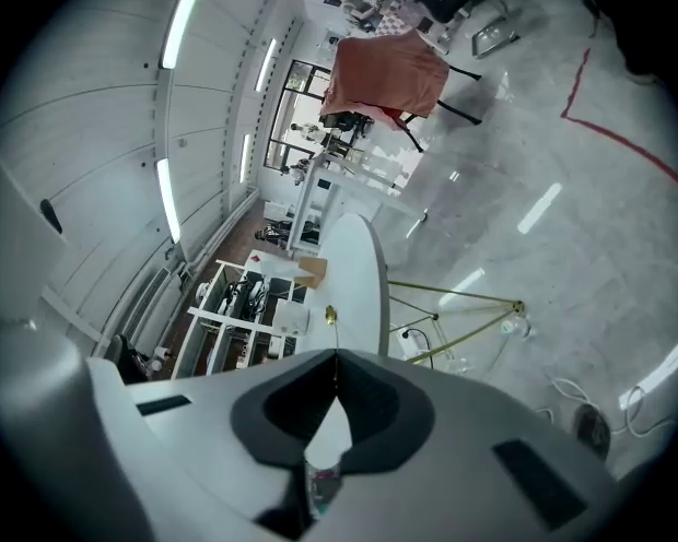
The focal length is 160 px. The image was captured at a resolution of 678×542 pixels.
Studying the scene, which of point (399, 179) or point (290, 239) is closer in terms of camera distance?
point (290, 239)

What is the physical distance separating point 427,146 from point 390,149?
826 mm

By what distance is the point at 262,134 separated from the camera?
12.543ft

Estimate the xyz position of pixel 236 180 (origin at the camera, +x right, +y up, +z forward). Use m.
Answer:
(-2.856, 2.509, 3.814)

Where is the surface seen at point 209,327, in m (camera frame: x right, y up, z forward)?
(-1.915, -0.844, 2.011)

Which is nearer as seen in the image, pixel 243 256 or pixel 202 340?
pixel 202 340

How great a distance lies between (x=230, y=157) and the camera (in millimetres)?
2859

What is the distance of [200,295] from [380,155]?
3.39 metres

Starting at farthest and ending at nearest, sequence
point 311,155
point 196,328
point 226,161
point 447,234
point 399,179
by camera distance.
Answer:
1. point 311,155
2. point 226,161
3. point 196,328
4. point 399,179
5. point 447,234

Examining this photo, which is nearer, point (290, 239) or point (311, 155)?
point (290, 239)

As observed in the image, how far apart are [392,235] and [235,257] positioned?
3.50 meters

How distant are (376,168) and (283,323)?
7.690ft

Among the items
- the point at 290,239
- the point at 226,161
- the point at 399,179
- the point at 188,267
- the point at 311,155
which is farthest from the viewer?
the point at 311,155

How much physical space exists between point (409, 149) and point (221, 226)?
398.1 cm

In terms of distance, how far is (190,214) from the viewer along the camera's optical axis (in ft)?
7.98

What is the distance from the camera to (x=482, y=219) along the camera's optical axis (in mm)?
630

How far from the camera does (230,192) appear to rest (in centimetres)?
342.0

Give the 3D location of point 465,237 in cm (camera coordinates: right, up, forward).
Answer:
(64.9, 16.9, 71.8)

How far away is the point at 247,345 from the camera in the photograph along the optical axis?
74.34 inches

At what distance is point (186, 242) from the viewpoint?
99.25 inches

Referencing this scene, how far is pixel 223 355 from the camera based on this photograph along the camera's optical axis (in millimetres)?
1956

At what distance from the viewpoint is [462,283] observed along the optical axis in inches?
27.37

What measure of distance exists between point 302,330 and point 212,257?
3884 mm
